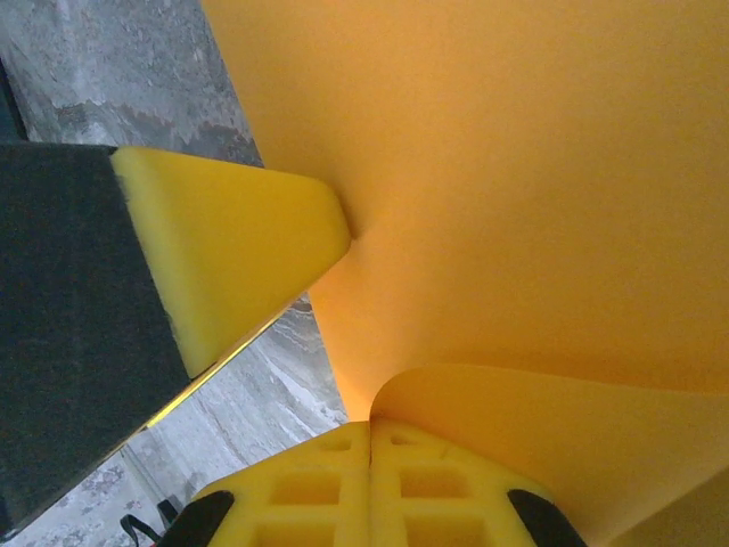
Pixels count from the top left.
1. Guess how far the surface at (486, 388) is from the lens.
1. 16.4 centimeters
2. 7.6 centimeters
2
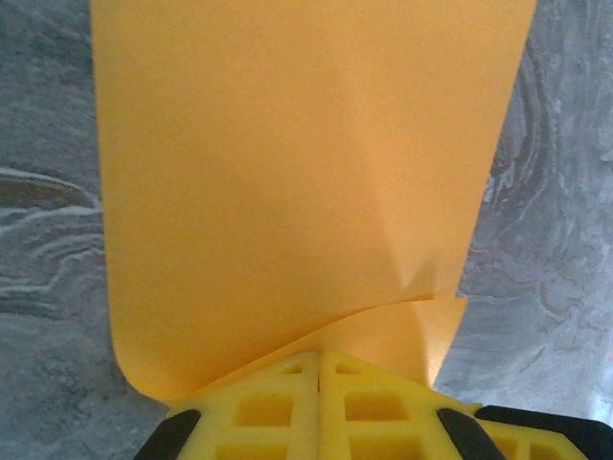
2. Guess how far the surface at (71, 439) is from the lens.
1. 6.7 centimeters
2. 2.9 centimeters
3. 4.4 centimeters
1
